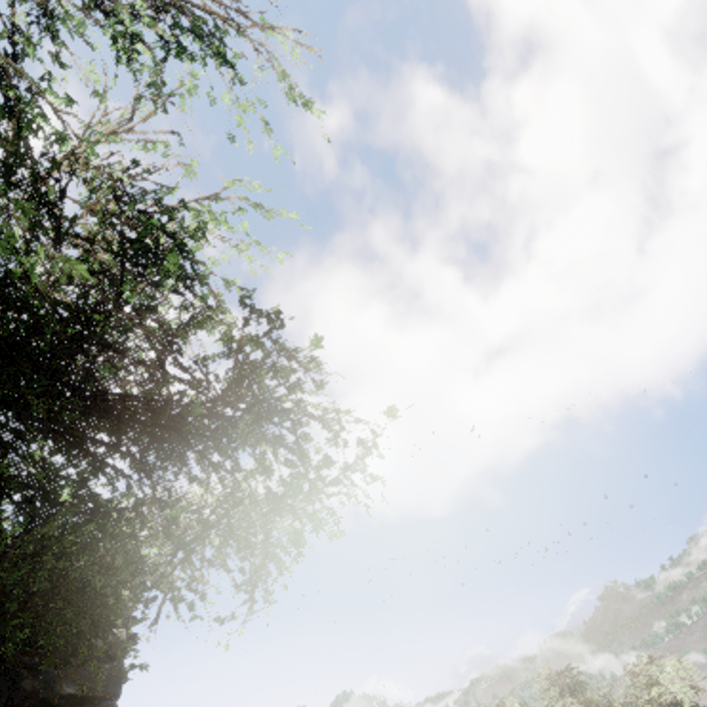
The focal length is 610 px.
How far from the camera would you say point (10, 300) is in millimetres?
3195

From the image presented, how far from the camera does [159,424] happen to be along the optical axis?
386cm

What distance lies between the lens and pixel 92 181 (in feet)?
13.4

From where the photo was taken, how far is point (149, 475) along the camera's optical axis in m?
4.10

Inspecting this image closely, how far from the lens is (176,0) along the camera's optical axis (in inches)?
137

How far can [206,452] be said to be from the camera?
4140 mm

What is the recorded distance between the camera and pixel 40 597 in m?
3.57

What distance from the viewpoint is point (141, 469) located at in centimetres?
413

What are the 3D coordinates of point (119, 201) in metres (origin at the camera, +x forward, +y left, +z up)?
(4.10, 1.34, 0.86)

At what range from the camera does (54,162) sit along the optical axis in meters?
3.32
